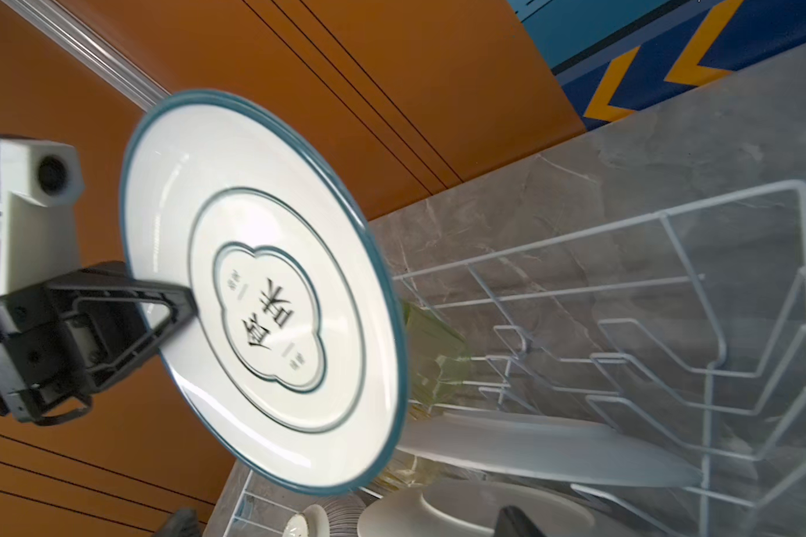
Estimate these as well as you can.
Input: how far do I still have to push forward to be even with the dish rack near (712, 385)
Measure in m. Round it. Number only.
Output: 0.15
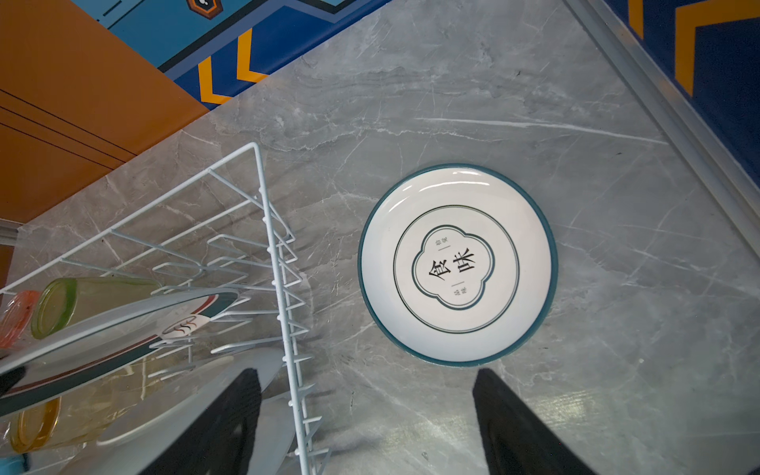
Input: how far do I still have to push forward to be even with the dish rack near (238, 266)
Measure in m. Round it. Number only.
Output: 0.24
